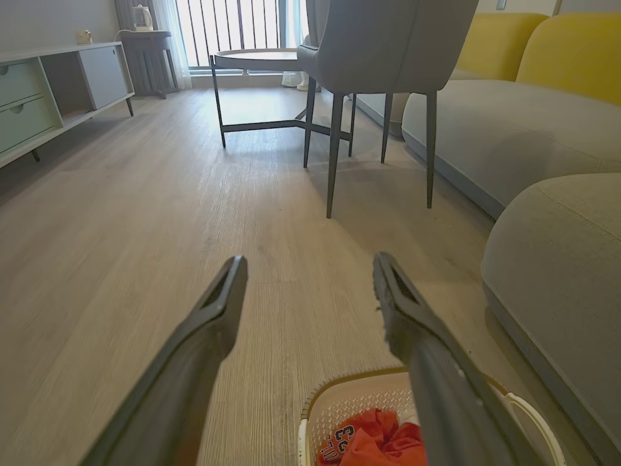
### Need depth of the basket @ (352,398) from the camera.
46.8 cm

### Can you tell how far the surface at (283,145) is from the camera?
177.4 cm

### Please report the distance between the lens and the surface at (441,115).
127.9 cm

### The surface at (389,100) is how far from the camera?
140.5 cm

